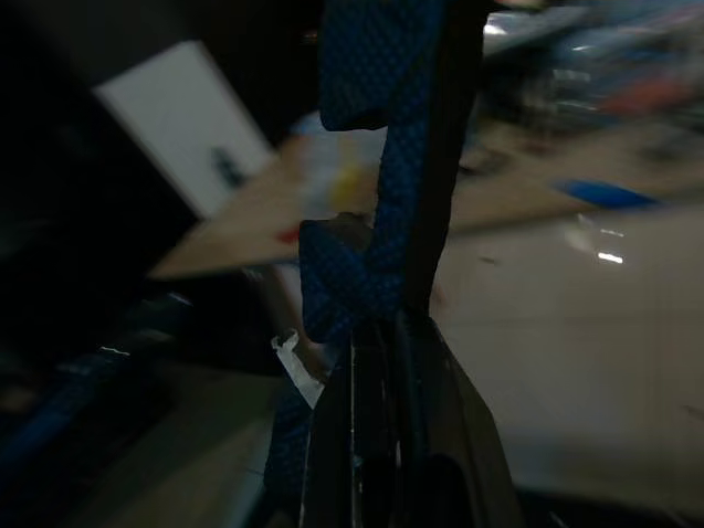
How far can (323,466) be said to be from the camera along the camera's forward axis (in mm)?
69

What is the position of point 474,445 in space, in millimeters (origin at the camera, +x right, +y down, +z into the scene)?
(19, 28, 70)

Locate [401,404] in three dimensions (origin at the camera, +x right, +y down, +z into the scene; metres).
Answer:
(0.008, 0.023, 0.075)

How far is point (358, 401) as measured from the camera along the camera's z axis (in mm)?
74

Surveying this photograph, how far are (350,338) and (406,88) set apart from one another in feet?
0.16

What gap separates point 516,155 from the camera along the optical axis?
1.387 ft

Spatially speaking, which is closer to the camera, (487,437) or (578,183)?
(487,437)

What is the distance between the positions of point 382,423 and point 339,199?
42.3 centimetres

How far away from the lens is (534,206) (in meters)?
0.37

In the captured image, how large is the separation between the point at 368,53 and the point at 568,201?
303 millimetres

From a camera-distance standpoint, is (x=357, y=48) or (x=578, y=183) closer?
(x=357, y=48)

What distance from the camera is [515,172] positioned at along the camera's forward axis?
406mm

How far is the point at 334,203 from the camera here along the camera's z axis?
489 mm

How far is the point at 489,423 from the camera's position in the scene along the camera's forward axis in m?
0.08

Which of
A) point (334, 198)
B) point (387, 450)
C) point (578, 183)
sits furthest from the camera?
point (334, 198)

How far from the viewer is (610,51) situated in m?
0.41

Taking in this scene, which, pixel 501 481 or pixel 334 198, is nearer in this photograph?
pixel 501 481

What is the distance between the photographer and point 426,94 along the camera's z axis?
0.08m

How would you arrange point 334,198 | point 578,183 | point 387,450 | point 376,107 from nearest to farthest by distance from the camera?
point 387,450, point 376,107, point 578,183, point 334,198

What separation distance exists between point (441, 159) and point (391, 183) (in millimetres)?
11

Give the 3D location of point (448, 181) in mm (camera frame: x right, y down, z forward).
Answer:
(20, -17, 96)

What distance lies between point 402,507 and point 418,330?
0.03 m
